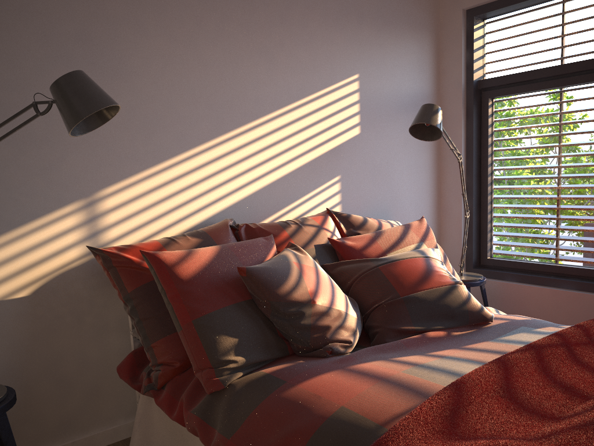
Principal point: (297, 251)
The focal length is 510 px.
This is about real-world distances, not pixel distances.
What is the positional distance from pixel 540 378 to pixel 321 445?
69 centimetres

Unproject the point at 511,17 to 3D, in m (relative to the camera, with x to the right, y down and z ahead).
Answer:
(1.49, -1.62, 3.57)

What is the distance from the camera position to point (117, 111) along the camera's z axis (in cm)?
179

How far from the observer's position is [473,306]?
2318mm

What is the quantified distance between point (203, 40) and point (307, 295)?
1.45 m

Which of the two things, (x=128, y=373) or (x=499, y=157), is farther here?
(x=499, y=157)

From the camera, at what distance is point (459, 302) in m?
2.30

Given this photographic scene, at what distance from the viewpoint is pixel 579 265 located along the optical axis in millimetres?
3428

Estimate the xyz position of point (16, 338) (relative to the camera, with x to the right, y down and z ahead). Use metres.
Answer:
(-1.19, 0.37, 2.18)

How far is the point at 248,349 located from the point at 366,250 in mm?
991

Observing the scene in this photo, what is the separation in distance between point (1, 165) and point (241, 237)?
108cm

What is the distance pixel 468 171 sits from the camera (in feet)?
12.6

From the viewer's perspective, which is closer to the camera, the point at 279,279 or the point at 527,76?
the point at 279,279

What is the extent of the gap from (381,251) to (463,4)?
2.10 m

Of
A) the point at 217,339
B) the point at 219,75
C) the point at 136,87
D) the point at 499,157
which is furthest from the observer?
the point at 499,157

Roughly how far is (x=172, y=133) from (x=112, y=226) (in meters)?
0.55

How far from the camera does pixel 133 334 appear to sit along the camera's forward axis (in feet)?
7.86

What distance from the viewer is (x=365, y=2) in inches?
130

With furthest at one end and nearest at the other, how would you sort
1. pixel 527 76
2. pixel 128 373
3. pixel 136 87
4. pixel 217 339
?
1. pixel 527 76
2. pixel 136 87
3. pixel 128 373
4. pixel 217 339

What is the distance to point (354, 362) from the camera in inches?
74.5

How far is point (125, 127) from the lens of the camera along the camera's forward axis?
2.40 metres

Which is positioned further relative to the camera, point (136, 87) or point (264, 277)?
point (136, 87)

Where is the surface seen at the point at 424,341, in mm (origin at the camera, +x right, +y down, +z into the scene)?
(535, 380, 2158)
